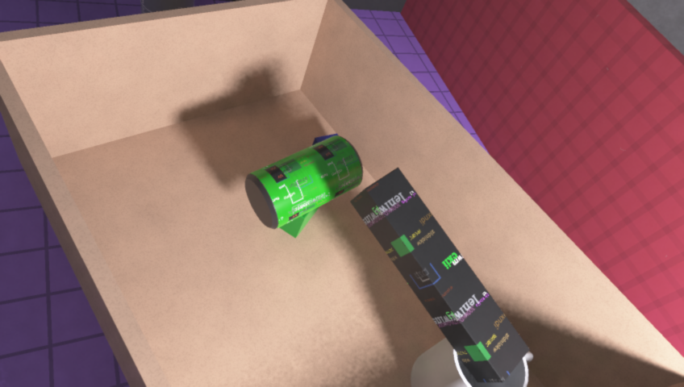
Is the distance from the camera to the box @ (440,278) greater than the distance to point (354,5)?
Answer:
no
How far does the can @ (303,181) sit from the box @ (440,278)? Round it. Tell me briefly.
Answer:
Measured point to point, the box @ (440,278) and the can @ (303,181) are 17 centimetres apart.
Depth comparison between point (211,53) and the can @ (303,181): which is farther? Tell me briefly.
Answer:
Between point (211,53) and the can @ (303,181), the one lying at greater depth is point (211,53).
